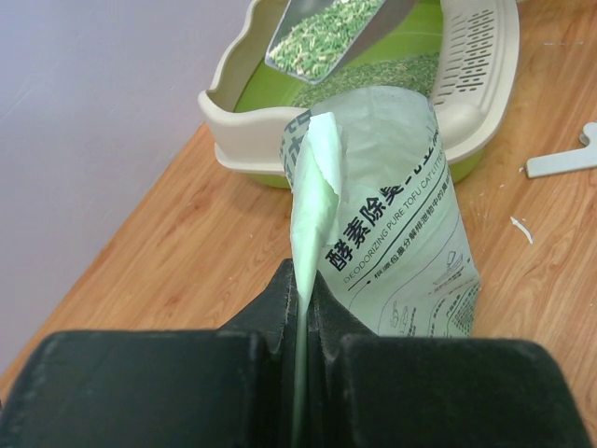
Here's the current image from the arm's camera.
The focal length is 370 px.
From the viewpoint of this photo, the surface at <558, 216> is 34 cm away.
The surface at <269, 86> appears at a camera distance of 58 cm.
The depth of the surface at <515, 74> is 35 cm.
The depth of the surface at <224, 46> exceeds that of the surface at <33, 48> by 20 cm.
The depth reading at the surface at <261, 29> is 52 cm.
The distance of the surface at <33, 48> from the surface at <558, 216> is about 68 cm.
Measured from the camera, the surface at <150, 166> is 68 cm away.
